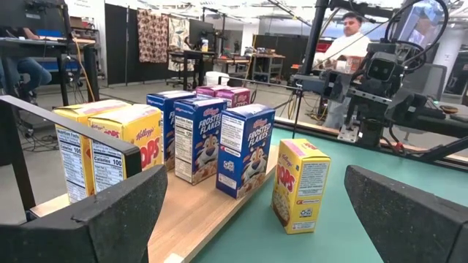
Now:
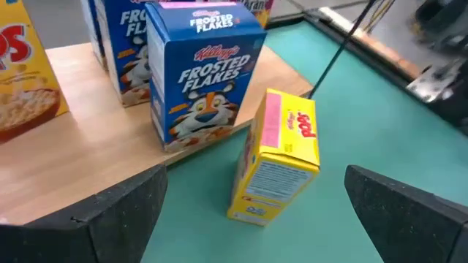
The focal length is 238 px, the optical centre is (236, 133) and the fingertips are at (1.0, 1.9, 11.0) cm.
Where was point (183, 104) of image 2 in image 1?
[248, 155]
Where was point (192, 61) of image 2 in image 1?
[252, 128]
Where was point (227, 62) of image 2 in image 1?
[263, 128]
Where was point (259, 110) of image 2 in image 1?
[282, 152]
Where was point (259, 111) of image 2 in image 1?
[283, 151]
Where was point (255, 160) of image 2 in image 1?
[299, 166]
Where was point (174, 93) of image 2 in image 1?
[245, 148]
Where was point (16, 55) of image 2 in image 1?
[154, 154]
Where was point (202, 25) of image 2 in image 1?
[253, 111]
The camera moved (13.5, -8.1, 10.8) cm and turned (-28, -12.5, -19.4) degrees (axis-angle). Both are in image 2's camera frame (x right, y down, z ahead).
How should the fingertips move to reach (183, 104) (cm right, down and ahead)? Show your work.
In image 1: (248, 155)
Lens distortion: small
Without the rotation = (248, 155) rotated by (28, 12.5, 19.4) degrees = (317, 47)
Parallax in x = 317 - 183 = 134 px
Pixels from centre = 317 - 236 = 81 px
Depth = (focal length * move right - pixels from centre * move ahead) / parallax = (238 * 13.5 - 81 * 10.8) / 134 = (3213 - 874.8) / 134 = 2338.2 / 134 = 17.4 cm
Right of the camera = (x - centre x) * depth / focal length = (183 - 236) * 17.4 / 238 = -3.9 cm
Down from the camera = (y - centre y) * depth / focal length = (104 - 133) * 17.4 / 238 = -2.1 cm
Offset = (right, down, depth) - fingertips = (-3.9, -2.1, 17.4) - (1.0, 1.9, 11.0) = (-4.9, -4.0, 6.4) cm
Between the fingers? no
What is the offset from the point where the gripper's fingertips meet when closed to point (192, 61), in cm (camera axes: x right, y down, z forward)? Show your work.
In image 1: (252, 128)
Lens distortion: small
Without the rotation = (252, 128) rotated by (28, 12.5, 19.4) degrees = (335, 16)
Parallax in x = 335 - 192 = 143 px
Pixels from centre = 335 - 236 = 99 px
Depth = (focal length * move right - pixels from centre * move ahead) / parallax = (238 * 13.5 - 99 * 10.8) / 143 = (3213 - 1069.2) / 143 = 2143.8 / 143 = 15.0 cm
Right of the camera = (x - centre x) * depth / focal length = (192 - 236) * 15.0 / 238 = -2.8 cm
Down from the camera = (y - centre y) * depth / focal length = (61 - 133) * 15.0 / 238 = -4.5 cm
Offset = (right, down, depth) - fingertips = (-2.8, -4.5, 15.0) - (1.0, 1.9, 11.0) = (-3.8, -6.4, 4.0) cm
Between the fingers? no
